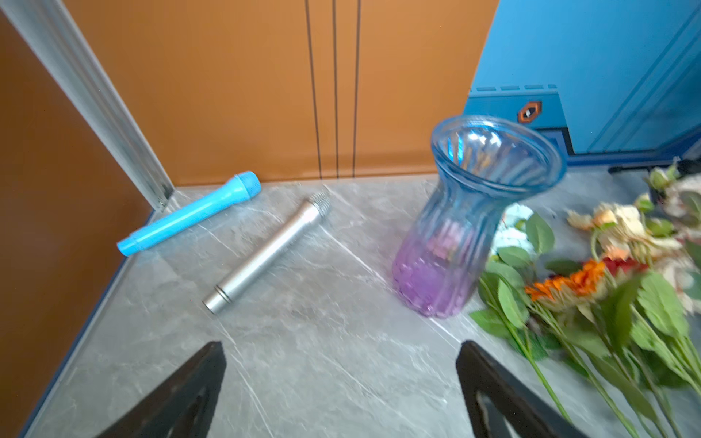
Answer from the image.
How far do the fingertips need to slide left or right to match up with the silver microphone near [266, 253]? (in mm)
Left: 113 mm
Can you tell me the distance from the gripper's fingers to the blue microphone near [190, 214]? (in mm)
419 mm
Give the depth of the silver microphone near [266, 253] relative to the camera. (in mm)
362 mm
